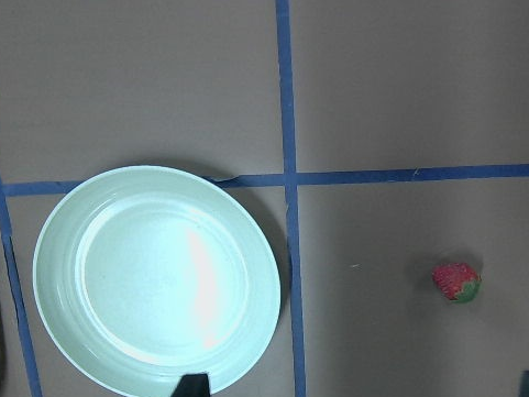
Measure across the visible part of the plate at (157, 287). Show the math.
Physical size ≈ 19.5 cm
Opposite edges: (37, 303), (274, 261)
Size in pixels = √((274 - 37)² + (303 - 261)²) = 241 px
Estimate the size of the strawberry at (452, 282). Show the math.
Physical size ≈ 3.5 cm
Opposite edges: (434, 282), (480, 282)
Size in pixels = 480 - 434 = 46 px
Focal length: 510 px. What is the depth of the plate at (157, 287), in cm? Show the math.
Depth = focal length · physical size / size in pixels = 510 · 19.5 / 241 = 41.3 cm
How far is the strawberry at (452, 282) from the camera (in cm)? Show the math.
Depth = focal length · physical size / size in pixels = 510 · 3.5 / 46 = 38.8 cm
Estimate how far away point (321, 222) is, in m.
0.416
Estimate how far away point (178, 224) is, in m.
0.414
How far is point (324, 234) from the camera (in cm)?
41.8
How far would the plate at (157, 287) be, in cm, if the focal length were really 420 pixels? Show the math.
Depth = focal length · physical size / size in pixels = 420 · 19.5 / 241 = 34.0 cm
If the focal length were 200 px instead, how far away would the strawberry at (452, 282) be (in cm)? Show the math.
Depth = focal length · physical size / size in pixels = 200 · 3.5 / 46 = 15.2 cm
